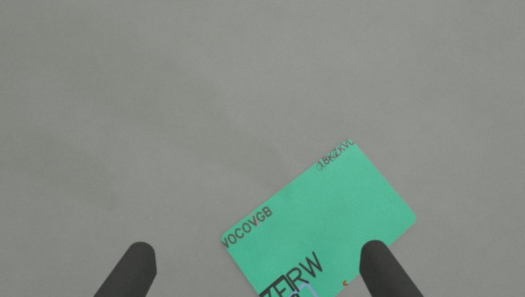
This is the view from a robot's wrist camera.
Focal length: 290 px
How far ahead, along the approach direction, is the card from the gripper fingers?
About 34 mm
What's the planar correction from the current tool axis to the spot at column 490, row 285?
Right: 114 mm, then down: 34 mm
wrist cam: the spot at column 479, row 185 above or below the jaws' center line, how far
Up: 8 mm
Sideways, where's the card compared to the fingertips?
Right: 30 mm
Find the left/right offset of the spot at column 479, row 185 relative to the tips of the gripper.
Right: 120 mm
